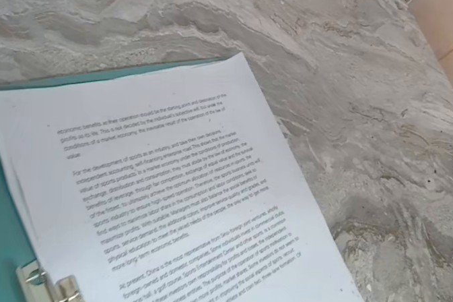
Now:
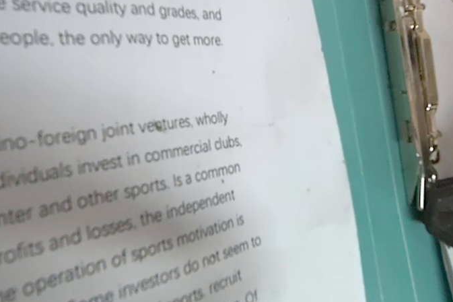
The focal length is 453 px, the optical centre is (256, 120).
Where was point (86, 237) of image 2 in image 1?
out of view
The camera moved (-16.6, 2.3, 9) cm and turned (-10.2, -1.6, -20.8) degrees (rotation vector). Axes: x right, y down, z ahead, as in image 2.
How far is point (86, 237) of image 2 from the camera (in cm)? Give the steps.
In image 1: out of view, so can't triangulate
Depth by eye: about 9.1 cm
